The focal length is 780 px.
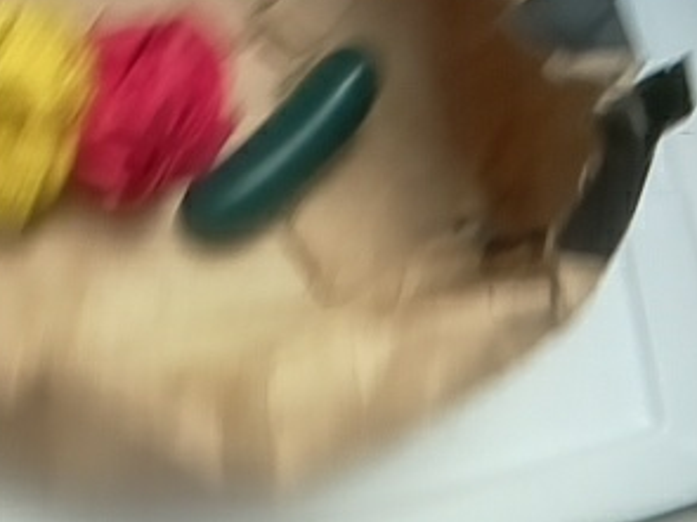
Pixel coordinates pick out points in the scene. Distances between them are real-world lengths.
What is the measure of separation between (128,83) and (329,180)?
0.242 feet

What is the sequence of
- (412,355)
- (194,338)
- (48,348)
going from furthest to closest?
(194,338) > (412,355) > (48,348)

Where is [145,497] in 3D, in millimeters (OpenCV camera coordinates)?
(-59, 71, 226)

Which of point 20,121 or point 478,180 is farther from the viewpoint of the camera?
point 478,180

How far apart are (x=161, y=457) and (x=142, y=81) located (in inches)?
4.65

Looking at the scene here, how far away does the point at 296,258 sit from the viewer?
251mm

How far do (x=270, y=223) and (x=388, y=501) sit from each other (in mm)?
96

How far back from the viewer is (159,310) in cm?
23.5

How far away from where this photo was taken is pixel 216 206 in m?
0.23

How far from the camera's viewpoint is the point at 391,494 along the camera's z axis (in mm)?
251

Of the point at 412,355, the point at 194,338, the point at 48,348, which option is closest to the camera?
the point at 48,348

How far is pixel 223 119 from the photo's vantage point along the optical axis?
22.8 centimetres

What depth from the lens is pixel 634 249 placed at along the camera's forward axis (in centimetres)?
29.5

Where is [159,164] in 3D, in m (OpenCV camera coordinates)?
(-0.050, -0.027, 0.215)

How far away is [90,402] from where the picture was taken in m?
0.12

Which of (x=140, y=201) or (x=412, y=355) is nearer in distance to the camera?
(x=412, y=355)

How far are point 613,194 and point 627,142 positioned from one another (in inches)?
0.40

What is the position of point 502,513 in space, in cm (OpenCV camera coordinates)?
(5.1, 8.2, 26.1)

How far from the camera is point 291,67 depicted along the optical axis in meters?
0.26

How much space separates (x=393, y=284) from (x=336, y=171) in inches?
1.57

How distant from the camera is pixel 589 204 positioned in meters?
0.16

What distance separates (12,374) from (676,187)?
0.26m
